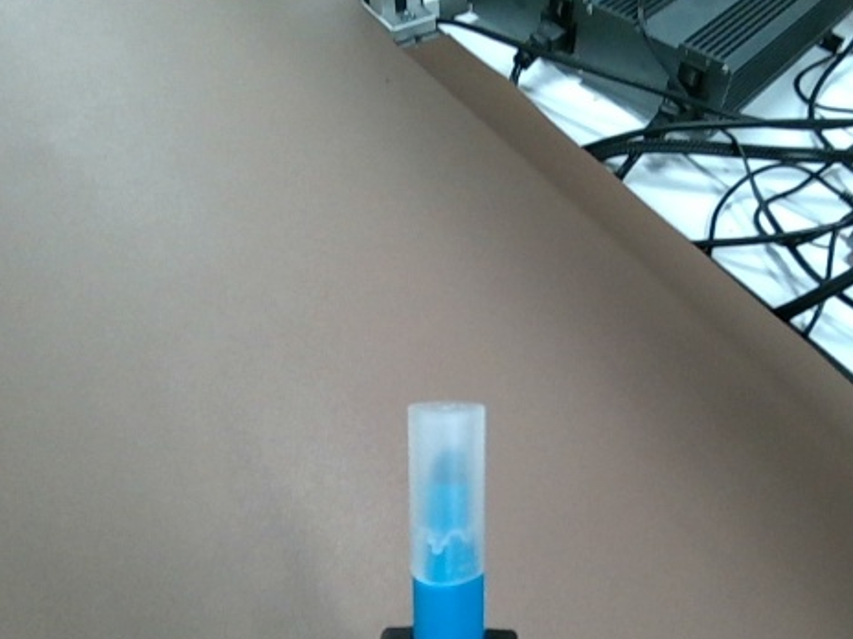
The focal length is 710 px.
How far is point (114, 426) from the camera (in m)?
0.349
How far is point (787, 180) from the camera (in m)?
0.468
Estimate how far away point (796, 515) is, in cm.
33.6
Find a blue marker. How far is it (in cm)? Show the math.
Location: (445, 432)
Opposite edges: (414, 628), (482, 628)
Apparent span = 482 - 414 = 68 px
Physical span ≈ 1.4 cm
Depth = focal length · physical span / apparent span = 710 · 1.4 / 68 = 14.6 cm
